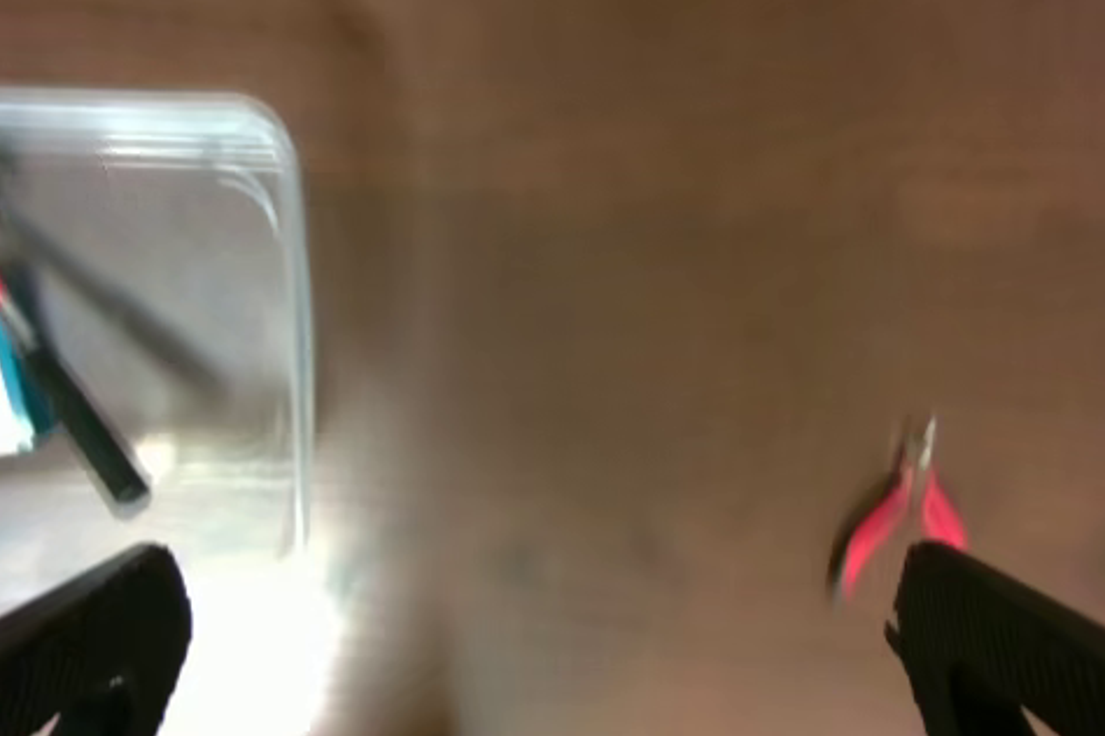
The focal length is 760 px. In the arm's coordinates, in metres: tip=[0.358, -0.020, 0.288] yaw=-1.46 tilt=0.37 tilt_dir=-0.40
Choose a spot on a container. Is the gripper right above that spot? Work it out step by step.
Container: pixel (152, 178)
Spot straight below the gripper: (421, 332)
Gap right in the image ≈ -0.126 m
Gap up in the image ≈ 0.075 m
Image right, in the arm's axes = (cos(yaw), sin(yaw)) = (cos(-1.46), sin(-1.46)) = (0.111, -0.994)
Image up, in the arm's axes = (-sin(yaw), cos(yaw)) = (0.994, 0.111)
Move = gap right × image right + gap up × image up = -0.126 × (0.111, -0.994) + 0.075 × (0.994, 0.111) = (0.061, 0.134) m
Goal = tip + move = (0.358, -0.020) + (0.061, 0.134) = (0.419, 0.114) m
Distance to move = √(0.061² + 0.134²) = 0.147 m
Lined up (within 0.02 m)? 0.147 ≥ 0.02, so no
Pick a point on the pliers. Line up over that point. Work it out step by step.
Pliers: pixel (910, 490)
Spot straight below the gripper: (421, 332)
Gap right in the image ≈ 0.290 m
Gap up in the image ≈ -0.100 m
Image right, in the arm's axes = (cos(yaw), sin(yaw)) = (cos(-1.46), sin(-1.46)) = (0.111, -0.994)
Image up, in the arm's axes = (-sin(yaw), cos(yaw)) = (0.994, 0.111)
Move = gap right × image right + gap up × image up = 0.290 × (0.111, -0.994) + (-0.100) × (0.994, 0.111) = (-0.067, -0.299) m
Goal = tip + move = (0.358, -0.020) + (-0.067, -0.299) = (0.291, -0.319) m
Distance to move = √((-0.067)² + (-0.299)²) = 0.306 m
Lined up before moving (within 0.02 m)? 0.306 ≥ 0.02, so no
